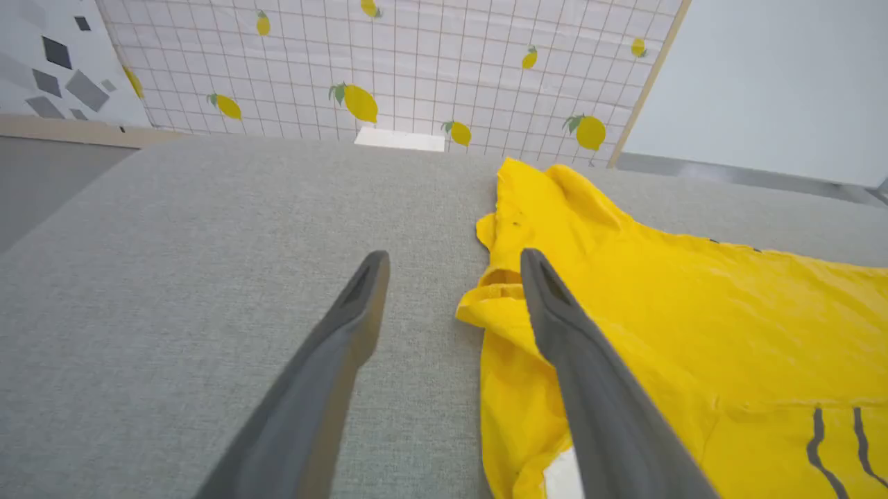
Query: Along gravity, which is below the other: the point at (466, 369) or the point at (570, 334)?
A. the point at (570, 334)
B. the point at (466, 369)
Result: B
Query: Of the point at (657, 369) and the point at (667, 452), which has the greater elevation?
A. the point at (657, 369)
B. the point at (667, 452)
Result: B
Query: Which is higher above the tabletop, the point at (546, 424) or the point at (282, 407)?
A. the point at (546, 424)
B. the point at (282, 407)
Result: B
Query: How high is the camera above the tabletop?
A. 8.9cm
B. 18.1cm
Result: B
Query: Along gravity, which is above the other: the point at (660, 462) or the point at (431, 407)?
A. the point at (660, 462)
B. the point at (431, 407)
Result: A
